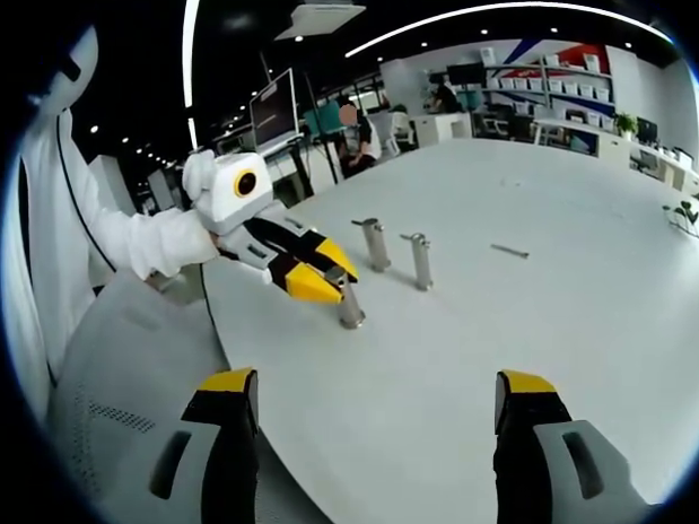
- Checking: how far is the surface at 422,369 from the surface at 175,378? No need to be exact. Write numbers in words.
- Ten inches
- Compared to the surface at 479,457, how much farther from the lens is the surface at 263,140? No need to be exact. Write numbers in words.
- Twenty-nine inches
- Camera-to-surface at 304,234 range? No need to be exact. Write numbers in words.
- Nine inches
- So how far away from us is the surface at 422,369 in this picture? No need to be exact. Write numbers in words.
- Seven inches
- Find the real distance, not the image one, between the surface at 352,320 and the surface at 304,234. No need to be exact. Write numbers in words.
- Four inches
